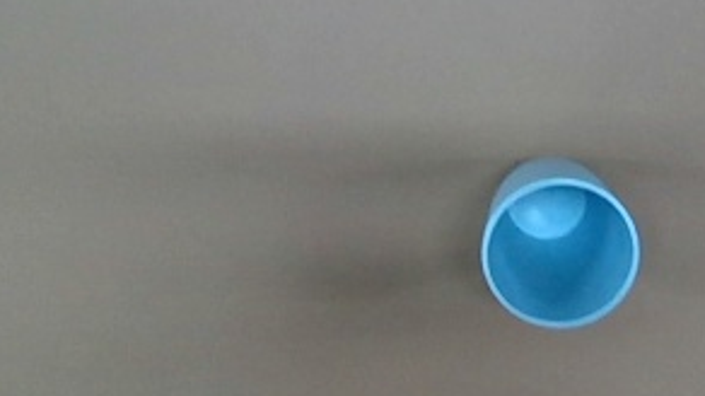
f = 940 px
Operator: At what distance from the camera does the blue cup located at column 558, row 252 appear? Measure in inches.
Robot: 21.6 inches
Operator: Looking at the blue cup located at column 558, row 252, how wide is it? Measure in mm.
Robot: 91 millimetres
